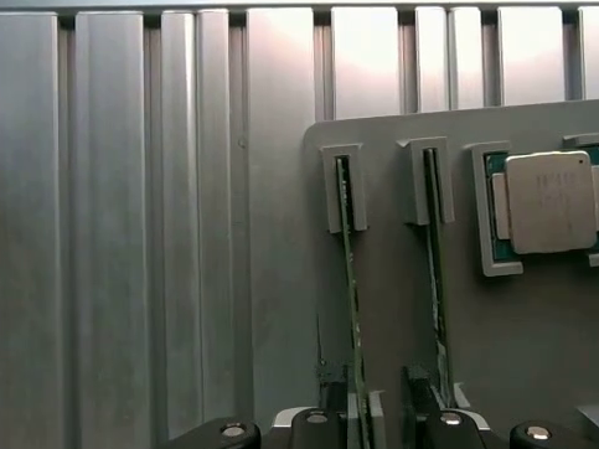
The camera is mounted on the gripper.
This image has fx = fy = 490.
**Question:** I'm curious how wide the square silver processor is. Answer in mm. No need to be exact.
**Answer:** about 39 mm

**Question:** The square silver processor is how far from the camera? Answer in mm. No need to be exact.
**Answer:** about 210 mm

